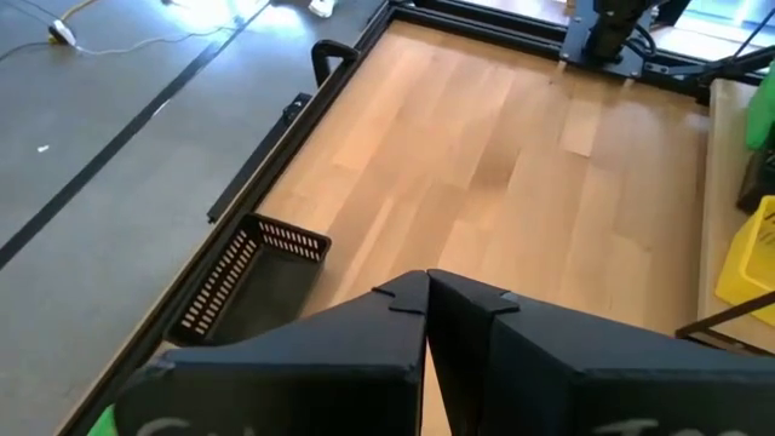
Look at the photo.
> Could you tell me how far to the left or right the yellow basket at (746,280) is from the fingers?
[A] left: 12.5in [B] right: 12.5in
B
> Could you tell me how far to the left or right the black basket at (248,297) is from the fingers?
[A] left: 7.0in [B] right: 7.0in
A
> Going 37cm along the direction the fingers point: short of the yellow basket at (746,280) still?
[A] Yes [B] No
B
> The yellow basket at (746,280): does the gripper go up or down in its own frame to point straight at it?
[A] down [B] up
A
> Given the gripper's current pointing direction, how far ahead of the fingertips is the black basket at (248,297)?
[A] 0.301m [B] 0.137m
A
